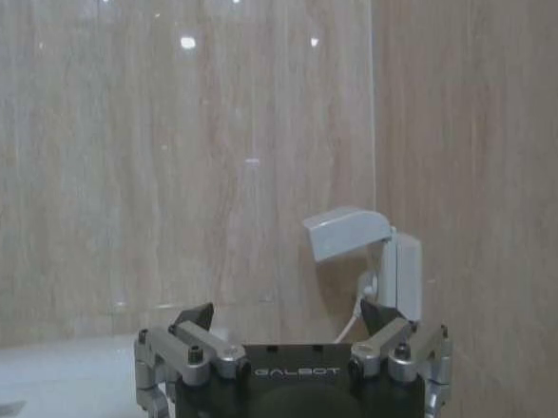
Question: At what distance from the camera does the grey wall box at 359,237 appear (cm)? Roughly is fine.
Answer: Roughly 43 cm.

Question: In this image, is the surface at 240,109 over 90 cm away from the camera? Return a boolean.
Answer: False

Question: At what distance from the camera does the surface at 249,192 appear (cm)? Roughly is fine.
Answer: Roughly 47 cm.

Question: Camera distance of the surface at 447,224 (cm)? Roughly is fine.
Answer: Roughly 36 cm.

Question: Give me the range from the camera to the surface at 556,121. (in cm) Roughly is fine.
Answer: Roughly 22 cm.

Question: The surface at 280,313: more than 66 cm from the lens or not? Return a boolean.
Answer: False

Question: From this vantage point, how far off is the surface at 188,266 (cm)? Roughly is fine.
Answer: Roughly 46 cm.

